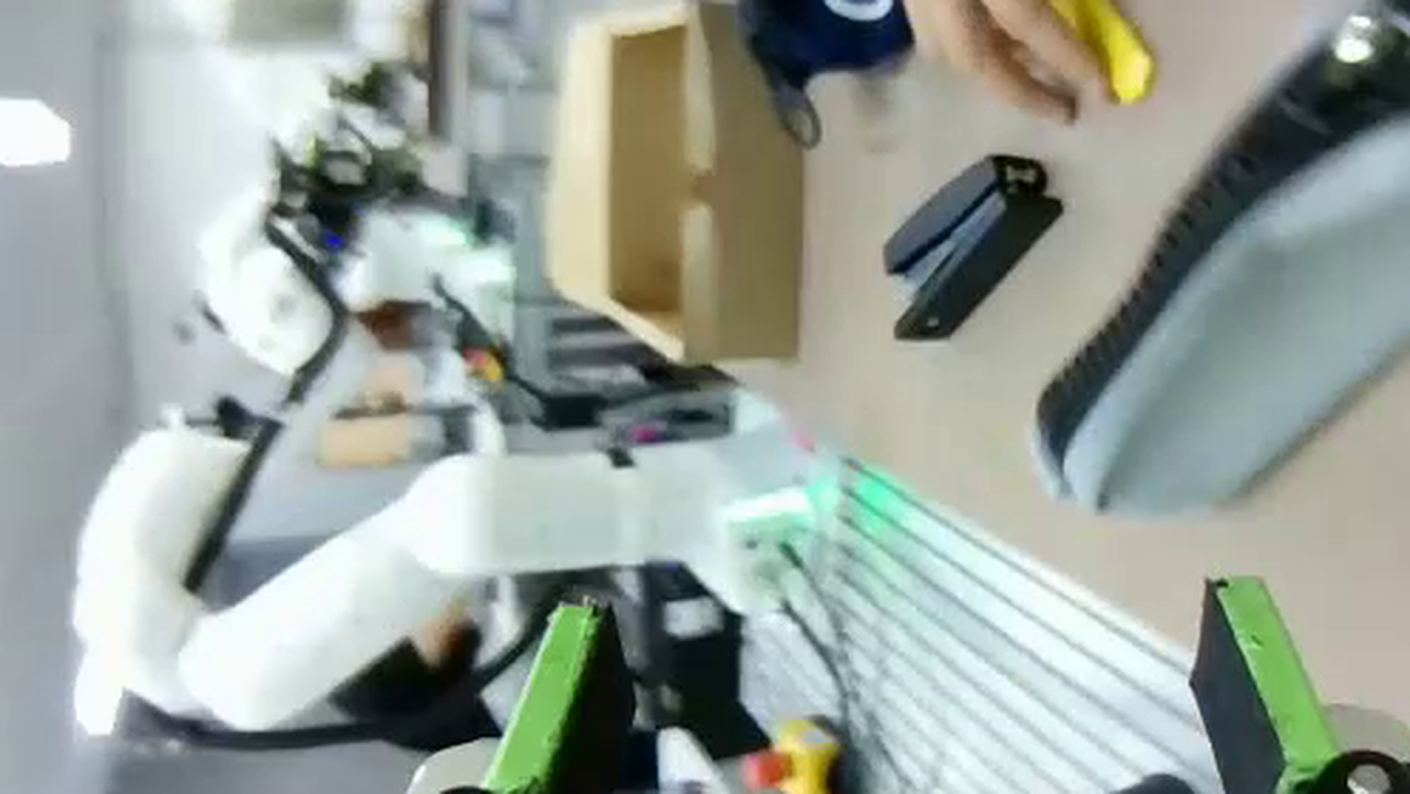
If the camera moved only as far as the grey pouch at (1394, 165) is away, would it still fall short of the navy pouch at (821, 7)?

yes

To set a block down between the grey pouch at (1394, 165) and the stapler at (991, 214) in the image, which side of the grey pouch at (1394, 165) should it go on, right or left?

left

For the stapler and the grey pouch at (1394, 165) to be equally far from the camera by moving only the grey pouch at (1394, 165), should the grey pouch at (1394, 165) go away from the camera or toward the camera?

away from the camera

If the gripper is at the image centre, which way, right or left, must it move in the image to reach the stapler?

right

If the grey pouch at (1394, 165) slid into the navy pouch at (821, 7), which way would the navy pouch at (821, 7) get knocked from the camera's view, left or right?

left

